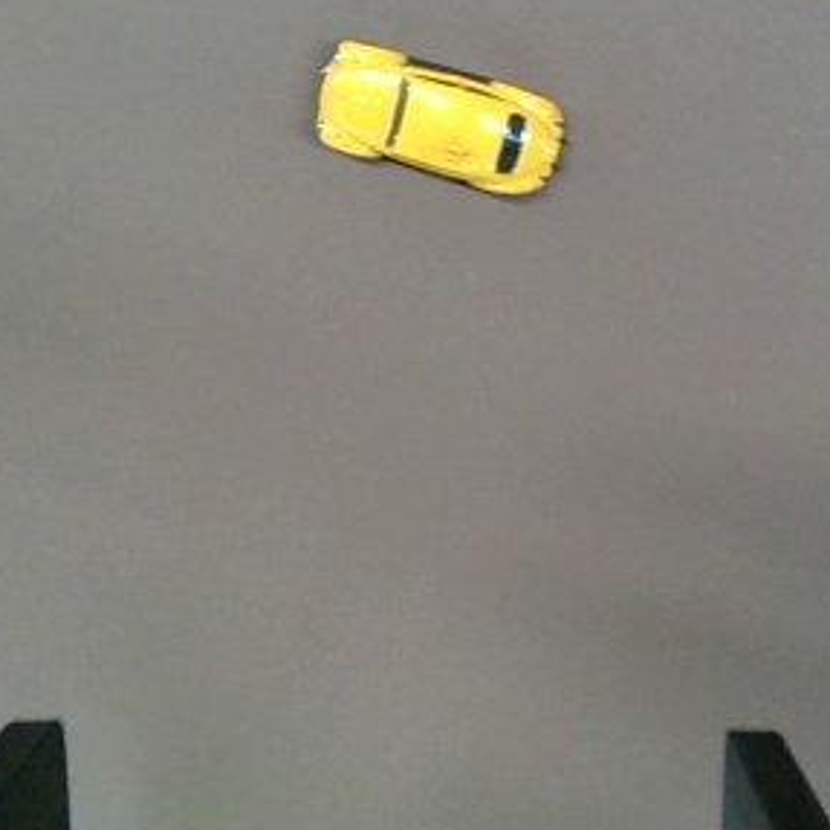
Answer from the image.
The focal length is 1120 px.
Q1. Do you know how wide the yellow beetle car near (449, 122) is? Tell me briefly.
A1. 43 millimeters or so.

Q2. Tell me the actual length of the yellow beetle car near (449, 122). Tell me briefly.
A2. Somewhere around 105 millimeters.

